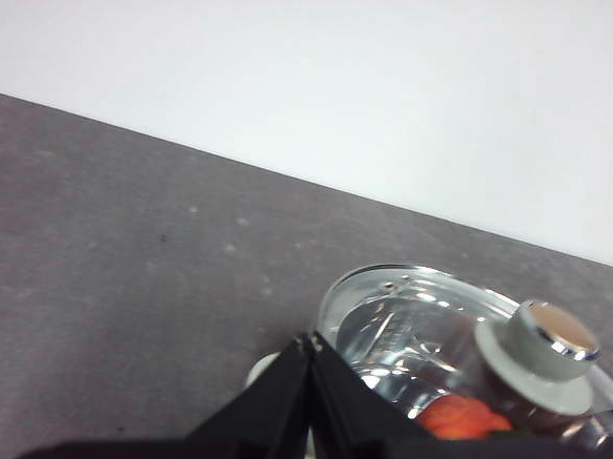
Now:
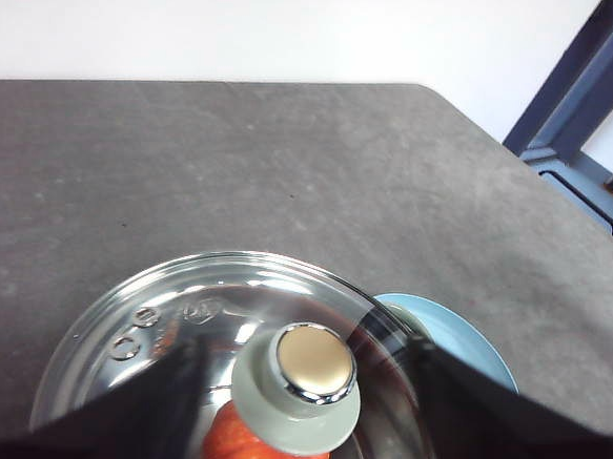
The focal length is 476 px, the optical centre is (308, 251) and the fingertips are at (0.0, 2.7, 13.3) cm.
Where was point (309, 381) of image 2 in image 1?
[558, 335]
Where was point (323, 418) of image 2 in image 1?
[557, 386]
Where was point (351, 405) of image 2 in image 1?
[585, 392]
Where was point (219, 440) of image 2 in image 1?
[433, 414]
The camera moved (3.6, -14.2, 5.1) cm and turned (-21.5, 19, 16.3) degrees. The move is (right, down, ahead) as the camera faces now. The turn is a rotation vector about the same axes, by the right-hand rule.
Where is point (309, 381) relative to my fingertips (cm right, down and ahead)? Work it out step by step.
Match in image 1: (558, 335)
Lens distortion: small
With the camera's turn undone = (558, 335) rotated by (21.5, -19, -16.3) degrees = (373, 109)
Shift in y = 109 − 381 = -272 px
Pixels from centre = 109 − 251 = -142 px
Depth = (focal length × move down − pixels from centre × move ahead) / shift = (476 × (-14.2) − (-142) × 5.1) / (-272) = (-6759.2 − (-724.2)) / (-272) = -6035 / (-272) = 22.2 cm
Right of the camera = (x − centre x) × depth / focal length = (309 − 308) × 22.2 / 476 = 0.0 cm
Down from the camera = (y − centre y) × depth / focal length = (381 − 251) × 22.2 / 476 = 6.1 cm
From the fingertips = (right, down, depth) − fingertips = (0.0, 6.1, 22.2) − (0.0, 2.7, 13.3) = (0.0, 3.4, 8.9) cm
Between the fingers? no
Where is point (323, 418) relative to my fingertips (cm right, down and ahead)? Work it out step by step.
Match in image 1: (557, 386)
Lens distortion: small
With the camera's turn undone = (557, 386) rotated by (21.5, -19, -16.3) degrees = (379, 155)
Shift in y = 155 − 418 = -263 px
Pixels from centre = 155 − 251 = -96 px
Depth = (focal length × move down − pixels from centre × move ahead) / shift = (476 × (-14.2) − (-96) × 5.1) / (-263) = (-6759.2 − (-489.6)) / (-263) = -6269.6 / (-263) = 23.8 cm
Right of the camera = (x − centre x) × depth / focal length = (323 − 308) × 23.8 / 476 = 0.8 cm
Down from the camera = (y − centre y) × depth / focal length = (418 − 251) × 23.8 / 476 = 8.3 cm
From the fingertips = (right, down, depth) − fingertips = (0.8, 8.3, 23.8) − (0.0, 2.7, 13.3) = (0.8, 5.6, 10.5) cm
Between the fingers? no
